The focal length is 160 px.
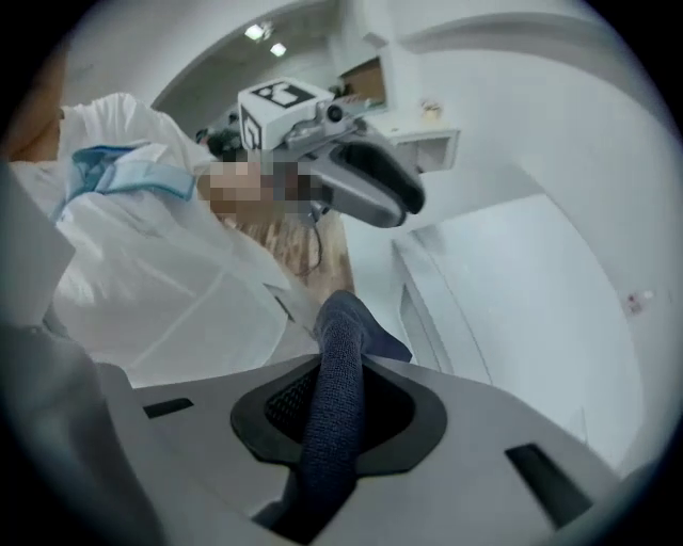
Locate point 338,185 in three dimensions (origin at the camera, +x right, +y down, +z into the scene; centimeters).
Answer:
(-0.4, -7.0, 11.4)

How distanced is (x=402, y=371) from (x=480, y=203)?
0.72m

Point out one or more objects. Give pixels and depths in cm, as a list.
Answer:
- dark blue cloth [333,394]: 6.9 cm

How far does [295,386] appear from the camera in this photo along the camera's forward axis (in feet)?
0.23

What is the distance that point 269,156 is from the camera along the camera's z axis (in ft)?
0.36

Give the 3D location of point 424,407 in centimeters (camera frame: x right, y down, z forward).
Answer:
(3.1, 5.2, 4.8)

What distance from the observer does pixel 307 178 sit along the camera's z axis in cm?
12.0

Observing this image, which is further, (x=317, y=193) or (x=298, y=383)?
(x=317, y=193)

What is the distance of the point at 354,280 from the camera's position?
1.577ft

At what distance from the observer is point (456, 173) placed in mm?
580

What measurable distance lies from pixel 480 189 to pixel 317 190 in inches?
30.02

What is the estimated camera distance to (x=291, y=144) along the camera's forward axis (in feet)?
0.36

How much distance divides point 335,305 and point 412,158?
7.730ft

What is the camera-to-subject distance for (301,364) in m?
0.09

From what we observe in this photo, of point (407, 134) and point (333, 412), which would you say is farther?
point (407, 134)

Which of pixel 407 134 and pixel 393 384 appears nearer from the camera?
pixel 393 384

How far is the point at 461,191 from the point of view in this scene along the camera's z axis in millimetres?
523

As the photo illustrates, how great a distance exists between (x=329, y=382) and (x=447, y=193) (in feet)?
2.41
